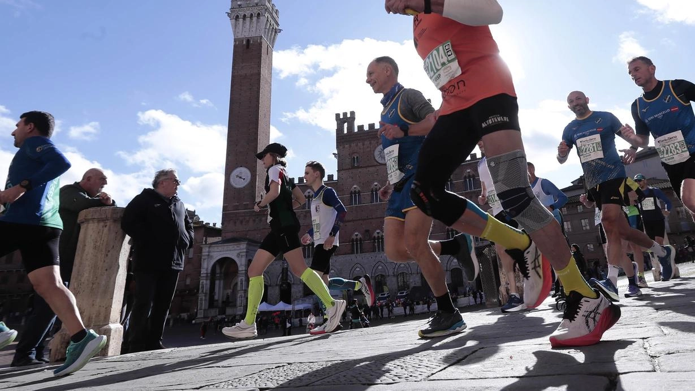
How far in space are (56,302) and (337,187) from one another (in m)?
34.9

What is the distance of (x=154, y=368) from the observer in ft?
8.11

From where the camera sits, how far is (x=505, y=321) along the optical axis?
10.5ft

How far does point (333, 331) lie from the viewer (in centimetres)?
476

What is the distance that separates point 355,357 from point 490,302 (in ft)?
20.0

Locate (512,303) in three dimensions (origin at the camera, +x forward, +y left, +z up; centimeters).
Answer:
(482, -195, -128)

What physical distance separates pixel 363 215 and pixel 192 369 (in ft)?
112

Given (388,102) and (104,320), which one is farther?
(104,320)

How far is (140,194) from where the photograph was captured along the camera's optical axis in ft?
15.6

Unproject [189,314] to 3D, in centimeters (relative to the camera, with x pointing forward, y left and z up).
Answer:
(3772, 1459, -1104)

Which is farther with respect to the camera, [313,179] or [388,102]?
[313,179]

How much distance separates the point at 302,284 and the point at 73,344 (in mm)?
33641

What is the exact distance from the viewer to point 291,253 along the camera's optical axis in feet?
14.9

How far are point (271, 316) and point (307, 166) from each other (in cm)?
2543

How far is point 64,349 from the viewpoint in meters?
3.76

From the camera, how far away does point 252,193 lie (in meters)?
38.7

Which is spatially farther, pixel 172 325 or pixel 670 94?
pixel 172 325

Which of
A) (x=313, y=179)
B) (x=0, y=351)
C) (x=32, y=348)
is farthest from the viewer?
(x=0, y=351)

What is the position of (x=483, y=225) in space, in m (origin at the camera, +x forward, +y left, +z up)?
(2.31, -0.77, -0.17)

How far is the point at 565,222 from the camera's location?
1702 inches

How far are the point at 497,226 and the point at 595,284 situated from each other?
0.59 meters

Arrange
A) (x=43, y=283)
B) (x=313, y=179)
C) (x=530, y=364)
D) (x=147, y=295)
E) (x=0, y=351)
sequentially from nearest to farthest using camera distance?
(x=530, y=364)
(x=43, y=283)
(x=147, y=295)
(x=313, y=179)
(x=0, y=351)

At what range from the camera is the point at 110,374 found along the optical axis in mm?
2355
